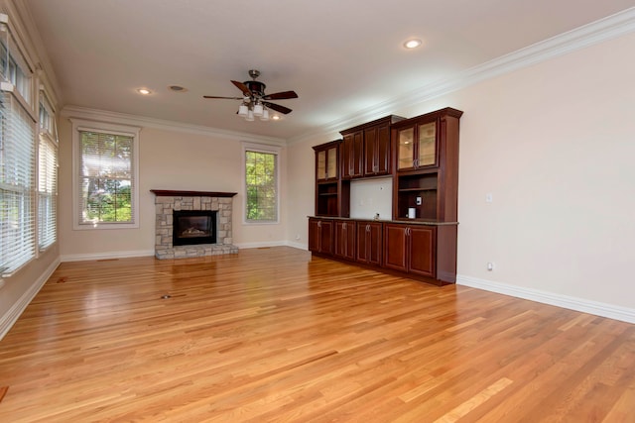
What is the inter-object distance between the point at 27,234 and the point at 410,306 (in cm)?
408

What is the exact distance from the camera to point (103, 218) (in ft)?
21.2

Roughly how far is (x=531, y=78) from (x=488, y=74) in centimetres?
55

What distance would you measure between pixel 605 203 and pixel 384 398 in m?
3.11

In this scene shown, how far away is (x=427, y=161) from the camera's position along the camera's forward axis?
4586 millimetres

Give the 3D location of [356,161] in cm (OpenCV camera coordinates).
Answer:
(72, -91, 588)

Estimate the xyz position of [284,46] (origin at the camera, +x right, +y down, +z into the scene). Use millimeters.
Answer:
(-383, -1910, 3703)

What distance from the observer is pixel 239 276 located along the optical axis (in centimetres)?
484

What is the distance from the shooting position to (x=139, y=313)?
3.19 m

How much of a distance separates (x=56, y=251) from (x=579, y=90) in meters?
7.92

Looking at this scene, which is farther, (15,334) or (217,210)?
(217,210)

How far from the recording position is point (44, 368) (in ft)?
6.93

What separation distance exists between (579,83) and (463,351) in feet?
10.3

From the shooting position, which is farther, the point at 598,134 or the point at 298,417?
the point at 598,134

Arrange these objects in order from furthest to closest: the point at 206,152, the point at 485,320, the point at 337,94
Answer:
the point at 206,152 > the point at 337,94 > the point at 485,320

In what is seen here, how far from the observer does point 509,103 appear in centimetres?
401

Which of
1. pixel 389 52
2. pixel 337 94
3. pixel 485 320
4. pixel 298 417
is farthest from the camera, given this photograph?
pixel 337 94

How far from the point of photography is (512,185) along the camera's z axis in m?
3.97

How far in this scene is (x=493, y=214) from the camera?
418 cm

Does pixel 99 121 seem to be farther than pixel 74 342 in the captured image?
Yes

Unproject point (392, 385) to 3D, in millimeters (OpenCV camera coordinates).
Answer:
(448, 1045, 1922)

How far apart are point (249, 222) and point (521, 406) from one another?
7.06 meters

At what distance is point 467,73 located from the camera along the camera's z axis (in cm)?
438
